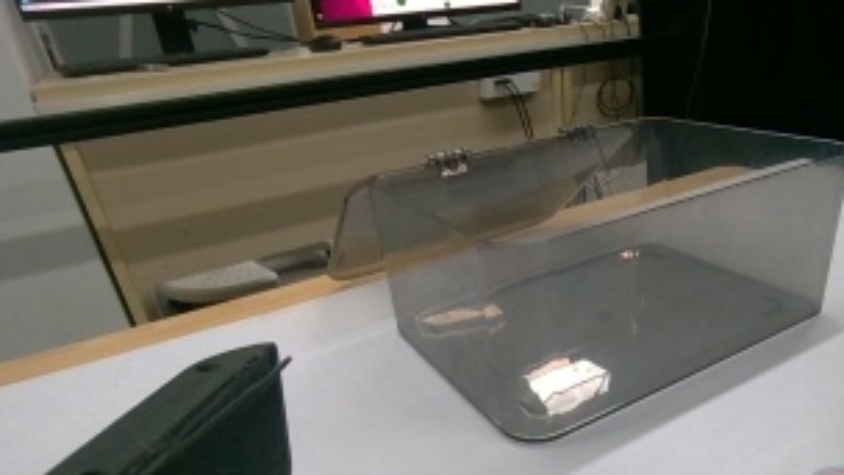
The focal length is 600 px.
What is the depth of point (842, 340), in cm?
33.4
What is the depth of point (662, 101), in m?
1.526
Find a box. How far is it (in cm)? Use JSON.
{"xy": [601, 254], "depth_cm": 24.7}
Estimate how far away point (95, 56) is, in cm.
178.3
